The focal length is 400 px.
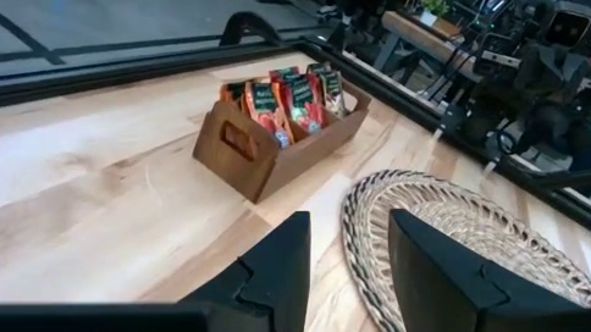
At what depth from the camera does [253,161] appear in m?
0.344

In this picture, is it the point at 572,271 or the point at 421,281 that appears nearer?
the point at 421,281

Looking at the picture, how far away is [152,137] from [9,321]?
0.354 meters

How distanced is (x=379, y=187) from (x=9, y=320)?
0.445 m

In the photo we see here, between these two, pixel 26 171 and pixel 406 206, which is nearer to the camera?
pixel 26 171

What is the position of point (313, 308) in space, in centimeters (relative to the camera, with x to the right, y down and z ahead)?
(1.3, 10.3, 28.9)

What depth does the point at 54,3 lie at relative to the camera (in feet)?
8.397

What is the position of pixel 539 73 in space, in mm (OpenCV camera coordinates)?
(305, -116, 477)

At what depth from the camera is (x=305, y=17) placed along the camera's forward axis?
4.486 metres

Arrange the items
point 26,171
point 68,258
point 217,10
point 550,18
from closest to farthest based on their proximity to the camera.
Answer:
point 68,258 < point 26,171 < point 550,18 < point 217,10

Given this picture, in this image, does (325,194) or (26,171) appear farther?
(325,194)

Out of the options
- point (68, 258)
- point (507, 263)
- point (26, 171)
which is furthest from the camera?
point (507, 263)

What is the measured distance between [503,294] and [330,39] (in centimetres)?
82.8

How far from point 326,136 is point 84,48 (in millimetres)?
2308

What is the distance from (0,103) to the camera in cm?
32.2

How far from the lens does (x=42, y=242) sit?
246 millimetres

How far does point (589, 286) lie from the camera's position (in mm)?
481

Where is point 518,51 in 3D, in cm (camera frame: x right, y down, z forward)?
(30.4, -15.6, 52.1)

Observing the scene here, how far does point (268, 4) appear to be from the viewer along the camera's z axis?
4424mm

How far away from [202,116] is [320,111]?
0.432 ft

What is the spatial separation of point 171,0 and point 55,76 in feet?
11.595

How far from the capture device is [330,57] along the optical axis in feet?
2.538

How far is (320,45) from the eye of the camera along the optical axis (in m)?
0.804
